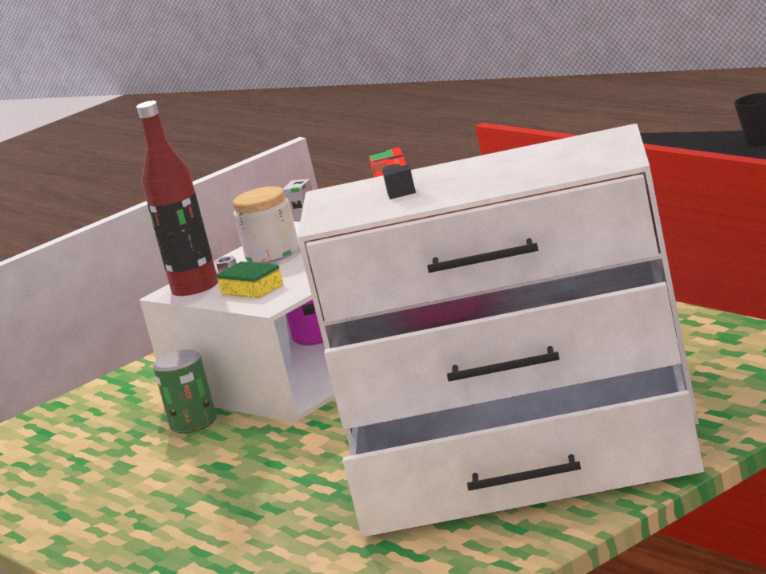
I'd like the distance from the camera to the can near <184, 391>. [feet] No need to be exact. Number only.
11
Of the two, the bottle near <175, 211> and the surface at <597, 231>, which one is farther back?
bottle near <175, 211>
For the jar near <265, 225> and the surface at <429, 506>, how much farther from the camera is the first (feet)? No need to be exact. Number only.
2
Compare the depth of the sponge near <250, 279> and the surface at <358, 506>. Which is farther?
sponge near <250, 279>
